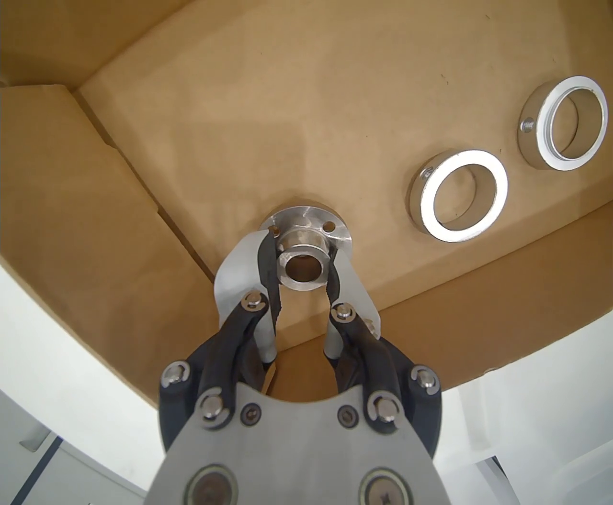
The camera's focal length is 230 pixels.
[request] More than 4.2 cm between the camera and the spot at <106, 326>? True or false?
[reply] True.
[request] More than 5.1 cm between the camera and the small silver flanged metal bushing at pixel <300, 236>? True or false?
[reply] True.
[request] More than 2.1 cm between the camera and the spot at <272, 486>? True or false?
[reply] True.
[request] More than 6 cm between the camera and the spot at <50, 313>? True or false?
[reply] True.
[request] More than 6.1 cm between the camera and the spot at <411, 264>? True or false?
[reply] True.
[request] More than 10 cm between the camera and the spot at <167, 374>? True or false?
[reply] False.
